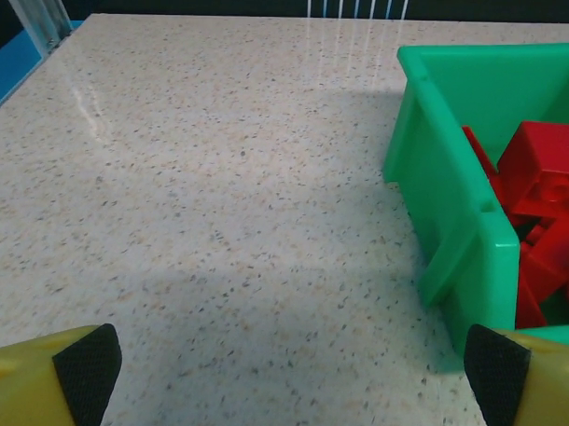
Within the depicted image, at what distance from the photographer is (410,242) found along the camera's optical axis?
0.720ft

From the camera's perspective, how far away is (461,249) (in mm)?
147

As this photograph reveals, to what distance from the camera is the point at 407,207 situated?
234 millimetres

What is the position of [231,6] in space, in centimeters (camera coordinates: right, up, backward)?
(-6.4, 25.2, -44.1)

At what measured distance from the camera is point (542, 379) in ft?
0.215

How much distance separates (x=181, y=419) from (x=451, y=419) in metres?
0.120

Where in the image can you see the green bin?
[455, 205]

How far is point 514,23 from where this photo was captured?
0.412m

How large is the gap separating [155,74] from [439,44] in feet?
0.971

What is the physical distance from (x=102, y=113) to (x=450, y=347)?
0.313 meters

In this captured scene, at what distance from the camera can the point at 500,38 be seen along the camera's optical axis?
388mm

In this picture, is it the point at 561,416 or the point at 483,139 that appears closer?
the point at 561,416

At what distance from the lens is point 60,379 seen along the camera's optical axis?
0.072m

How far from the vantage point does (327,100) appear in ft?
1.043

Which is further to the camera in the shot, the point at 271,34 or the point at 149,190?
the point at 271,34

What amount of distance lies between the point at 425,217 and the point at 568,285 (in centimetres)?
7.2

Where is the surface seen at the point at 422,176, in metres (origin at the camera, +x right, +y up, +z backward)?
(0.077, 0.020, -0.202)

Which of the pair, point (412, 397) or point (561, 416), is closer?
point (561, 416)
